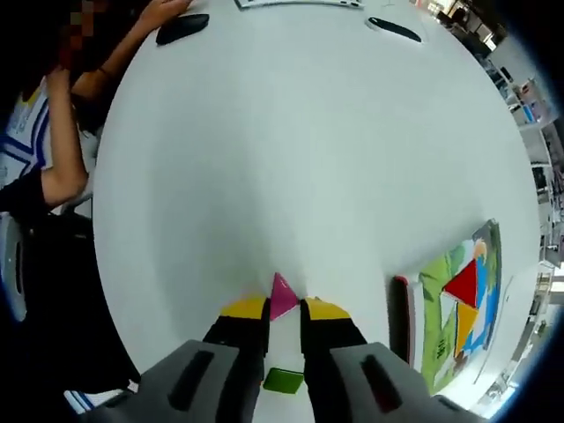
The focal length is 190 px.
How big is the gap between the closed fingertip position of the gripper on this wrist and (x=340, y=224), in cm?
5.5

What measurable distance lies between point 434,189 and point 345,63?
16.2 centimetres

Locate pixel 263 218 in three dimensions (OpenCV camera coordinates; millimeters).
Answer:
(-14, 4, 129)

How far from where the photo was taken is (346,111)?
140mm

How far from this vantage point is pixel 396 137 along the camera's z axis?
0.138 m

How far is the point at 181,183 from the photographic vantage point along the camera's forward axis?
0.132 meters

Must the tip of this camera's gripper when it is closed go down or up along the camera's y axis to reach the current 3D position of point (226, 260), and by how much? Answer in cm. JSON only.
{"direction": "up", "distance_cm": 2.1}

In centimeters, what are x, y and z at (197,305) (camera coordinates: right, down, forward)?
(-6.7, 7.2, 12.0)

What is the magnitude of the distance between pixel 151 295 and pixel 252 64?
24.3cm

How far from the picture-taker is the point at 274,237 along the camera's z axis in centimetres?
12.7

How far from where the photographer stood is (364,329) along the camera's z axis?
0.118m

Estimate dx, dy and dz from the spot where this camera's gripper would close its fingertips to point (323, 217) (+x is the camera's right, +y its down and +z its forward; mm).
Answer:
(17, -52, 1)

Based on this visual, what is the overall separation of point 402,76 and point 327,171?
18.4cm

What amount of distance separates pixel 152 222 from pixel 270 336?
5.15 inches

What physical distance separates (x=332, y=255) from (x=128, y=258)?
178 mm

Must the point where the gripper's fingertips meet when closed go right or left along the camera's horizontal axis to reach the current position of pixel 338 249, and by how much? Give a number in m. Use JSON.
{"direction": "right", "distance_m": 0.027}

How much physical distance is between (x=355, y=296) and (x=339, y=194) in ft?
0.254

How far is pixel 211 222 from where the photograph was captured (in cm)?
12.8

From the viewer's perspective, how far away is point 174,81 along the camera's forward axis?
5.77 inches

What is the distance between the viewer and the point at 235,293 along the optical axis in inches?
4.80

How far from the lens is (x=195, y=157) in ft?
0.440

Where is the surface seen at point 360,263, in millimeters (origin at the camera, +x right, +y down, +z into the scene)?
(56, 37, 125)
